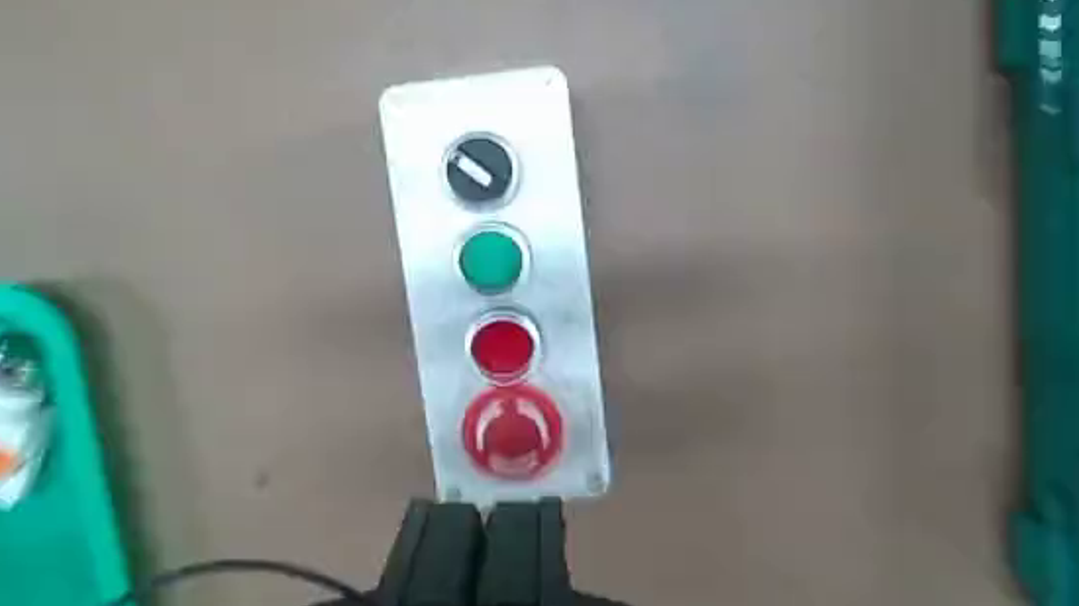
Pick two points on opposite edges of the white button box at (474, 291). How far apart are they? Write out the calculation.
True size ≈ 7.0 cm
Opposite edges: (408, 300), (589, 278)
Size in pixels = √((589 − 408)² + (300 − 278)²) = 182 px
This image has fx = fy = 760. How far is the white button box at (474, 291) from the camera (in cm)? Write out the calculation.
Depth = focal length × true size ÷ size in pixels = 760 × 7.0 ÷ 182 = 29.2 cm
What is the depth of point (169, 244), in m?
0.363
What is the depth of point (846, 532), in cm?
38.2
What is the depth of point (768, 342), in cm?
36.4
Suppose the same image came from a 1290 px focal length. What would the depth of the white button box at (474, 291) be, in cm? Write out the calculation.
Depth = focal length × true size ÷ size in pixels = 1290 × 7.0 ÷ 182 = 49.6 cm
